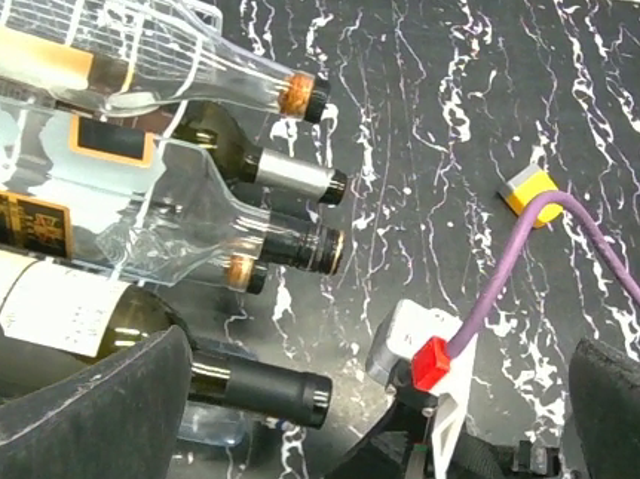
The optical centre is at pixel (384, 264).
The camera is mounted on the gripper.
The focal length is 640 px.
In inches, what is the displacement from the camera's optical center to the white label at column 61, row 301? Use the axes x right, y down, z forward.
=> (-6.0, 0.7, 11.9)
